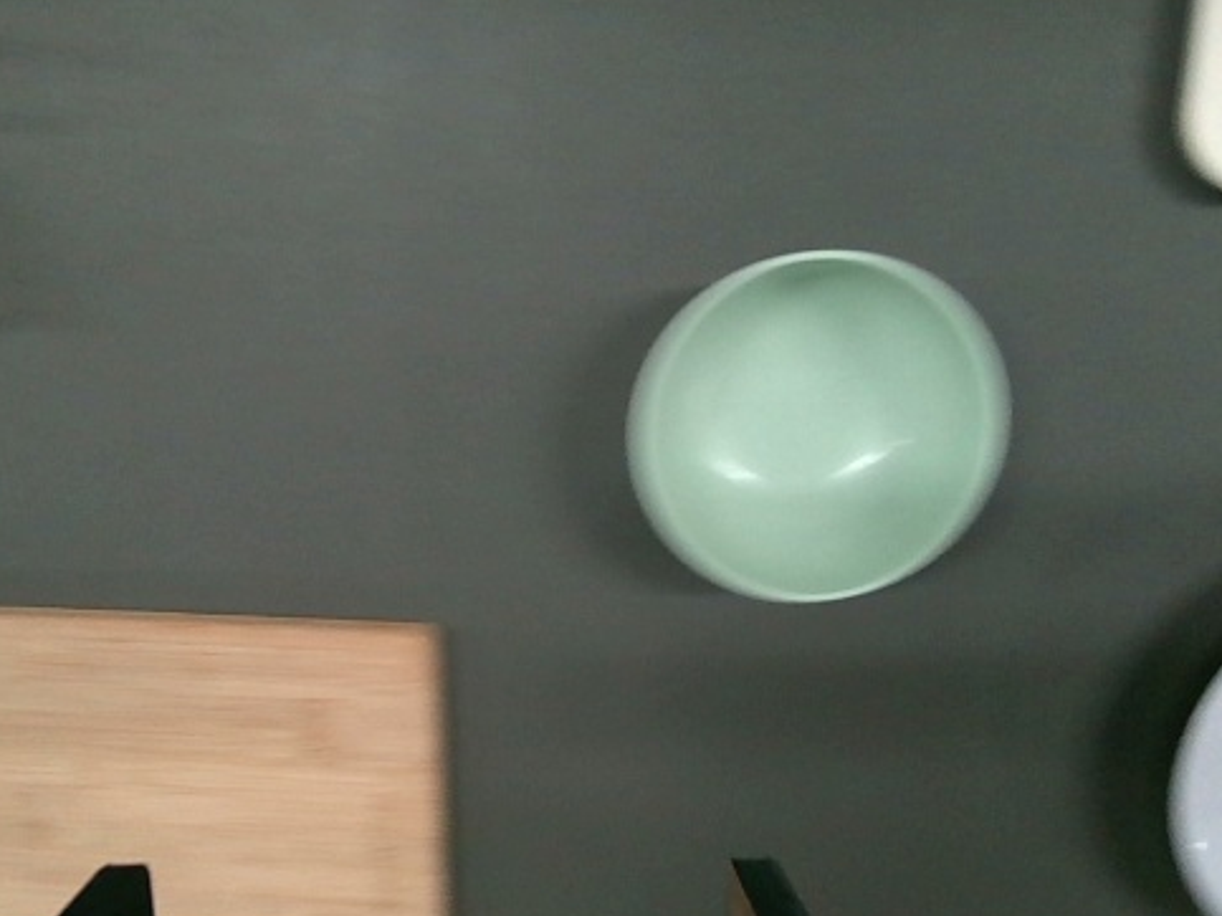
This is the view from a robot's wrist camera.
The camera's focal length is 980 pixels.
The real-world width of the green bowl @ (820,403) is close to 14.1 centimetres.
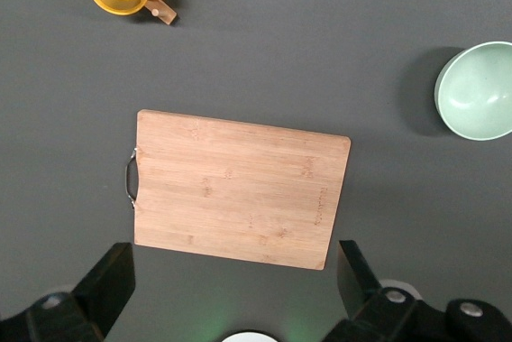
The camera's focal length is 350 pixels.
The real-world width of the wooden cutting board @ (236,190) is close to 32.4 centimetres.
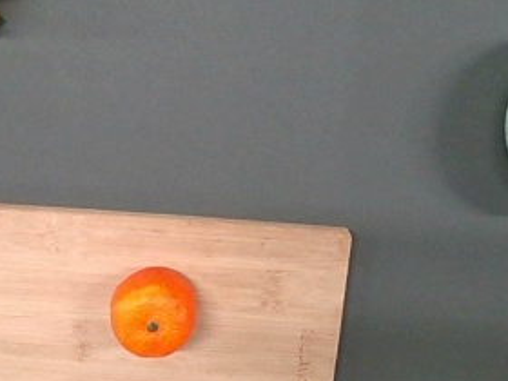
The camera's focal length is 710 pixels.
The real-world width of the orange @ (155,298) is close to 6.4 centimetres.
